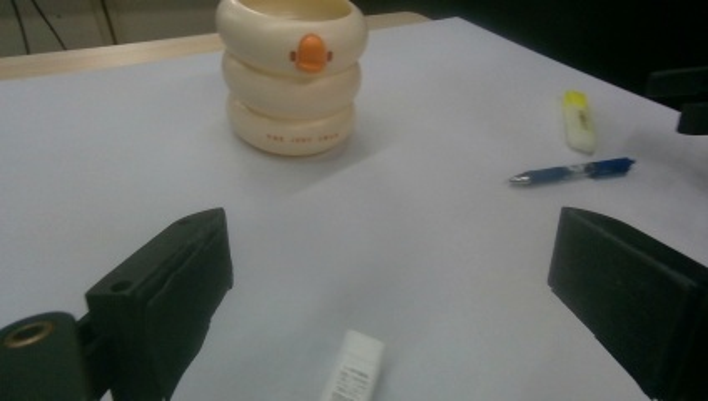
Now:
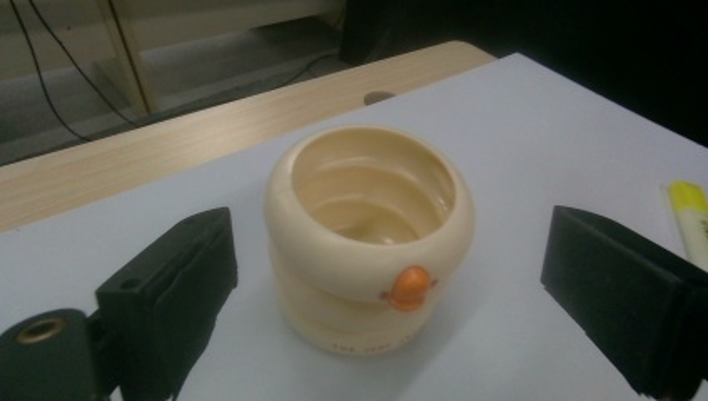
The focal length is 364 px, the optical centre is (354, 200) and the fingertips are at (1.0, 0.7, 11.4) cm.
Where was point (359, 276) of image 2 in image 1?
[275, 39]
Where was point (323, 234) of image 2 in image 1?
[250, 13]
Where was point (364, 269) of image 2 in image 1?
[278, 34]
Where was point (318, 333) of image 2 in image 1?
[255, 125]
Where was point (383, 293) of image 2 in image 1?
[292, 53]
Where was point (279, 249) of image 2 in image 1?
[225, 38]
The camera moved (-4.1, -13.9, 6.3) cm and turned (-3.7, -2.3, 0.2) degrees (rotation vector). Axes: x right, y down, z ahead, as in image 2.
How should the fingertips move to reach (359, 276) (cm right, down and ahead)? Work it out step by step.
Same point in image 1: (275, 39)
Lens distortion: small
With the camera's turn undone = (275, 39) rotated by (3.7, 2.3, -0.2) degrees = (287, 12)
Shift in y = 12 − 276 = -264 px
Pixels from centre = 12 − 200 = -188 px
Depth = (focal length × move down − pixels from centre × move ahead) / shift = (364 × (-13.9) − (-188) × 6.3) / (-264) = (-5059.6 − (-1184.4)) / (-264) = -3875.2 / (-264) = 14.7 cm
Right of the camera = (x − centre x) × depth / focal length = (359 − 354) × 14.7 / 364 = 0.2 cm
Down from the camera = (y − centre y) × depth / focal length = (276 − 200) × 14.7 / 364 = 3.1 cm
From the fingertips = (right, down, depth) − fingertips = (0.2, 3.1, 14.7) − (1.0, 0.7, 11.4) = (-0.8, 2.4, 3.3) cm
Between the fingers? no
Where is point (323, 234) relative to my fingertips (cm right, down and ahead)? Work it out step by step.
Same point in image 1: (250, 13)
Lens distortion: small
With the camera's turn undone = (250, 13) rotated by (3.7, 2.3, -0.2) degrees = (261, -15)
Shift in y = -15 − 234 = -249 px
Pixels from centre = -15 − 200 = -215 px
Depth = (focal length × move down − pixels from centre × move ahead) / shift = (364 × (-13.9) − (-215) × 6.3) / (-249) = (-5059.6 − (-1354.5)) / (-249) = -3705.1 / (-249) = 14.9 cm
Right of the camera = (x − centre x) × depth / focal length = (323 − 354) × 14.9 / 364 = -1.3 cm
Down from the camera = (y − centre y) × depth / focal length = (234 − 200) × 14.9 / 364 = 1.4 cm
From the fingertips = (right, down, depth) − fingertips = (-1.3, 1.4, 14.9) − (1.0, 0.7, 11.4) = (-2.3, 0.7, 3.5) cm
Between the fingers? no
